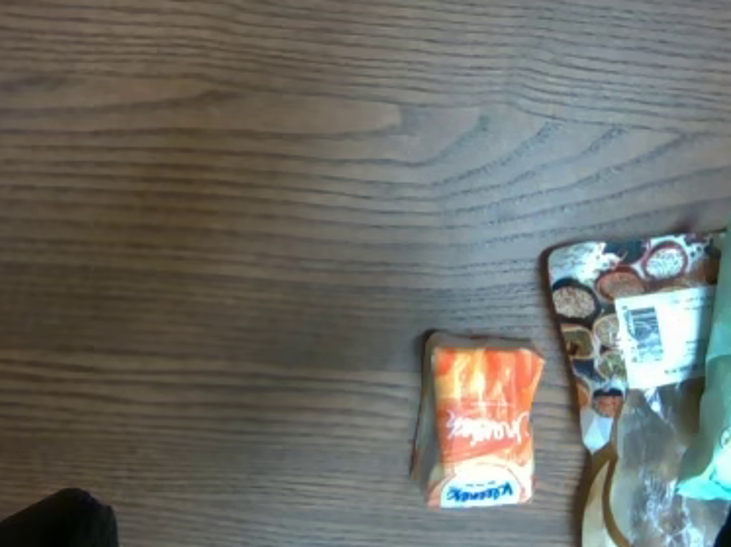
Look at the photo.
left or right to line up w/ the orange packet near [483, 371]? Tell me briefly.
Pretty sure it's right.
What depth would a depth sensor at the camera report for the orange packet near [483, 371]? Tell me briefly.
It's roughly 274 millimetres from the lens.
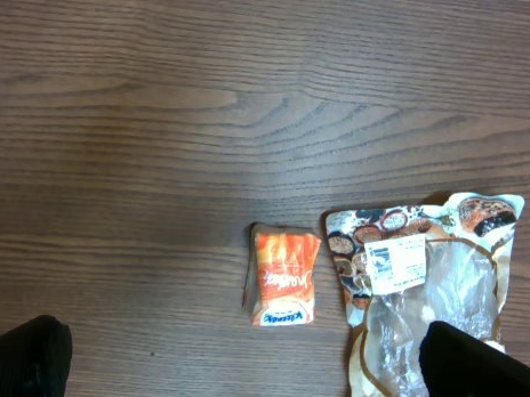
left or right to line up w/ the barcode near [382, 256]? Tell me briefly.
Pretty sure it's right.
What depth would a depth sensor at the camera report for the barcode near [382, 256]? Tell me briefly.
It's roughly 285 millimetres from the lens.
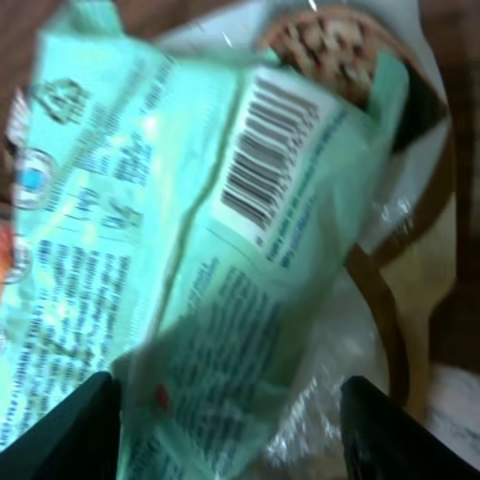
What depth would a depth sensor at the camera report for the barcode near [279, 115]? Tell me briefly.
It's roughly 70 millimetres from the lens.
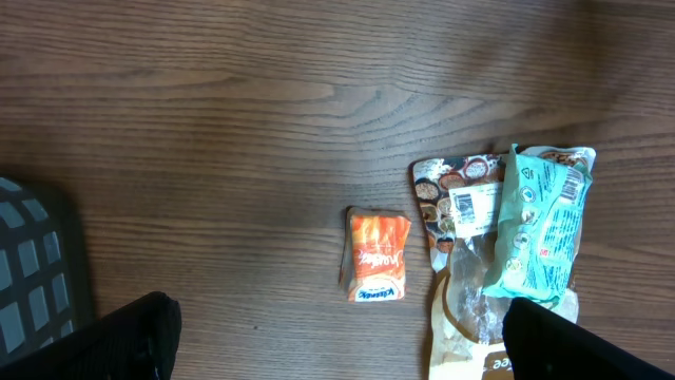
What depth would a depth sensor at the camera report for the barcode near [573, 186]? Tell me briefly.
It's roughly 270 millimetres from the lens.
